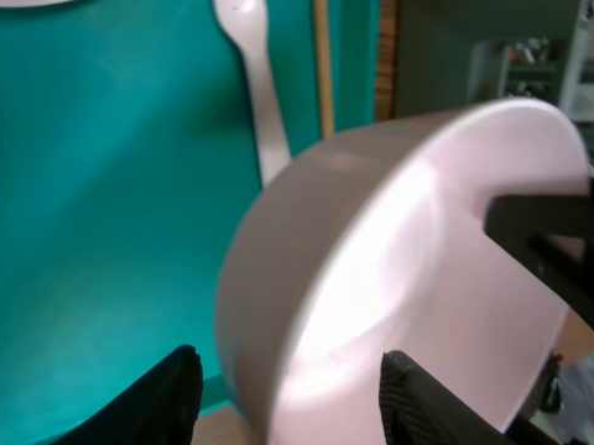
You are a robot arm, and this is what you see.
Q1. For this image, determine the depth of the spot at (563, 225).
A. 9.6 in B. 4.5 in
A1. B

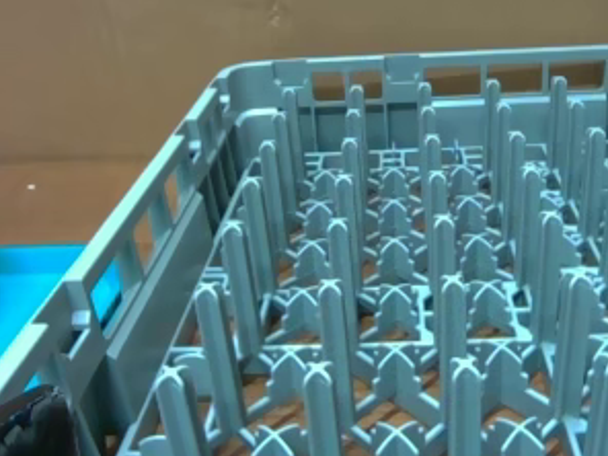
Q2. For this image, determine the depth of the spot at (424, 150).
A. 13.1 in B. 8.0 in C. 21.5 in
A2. C

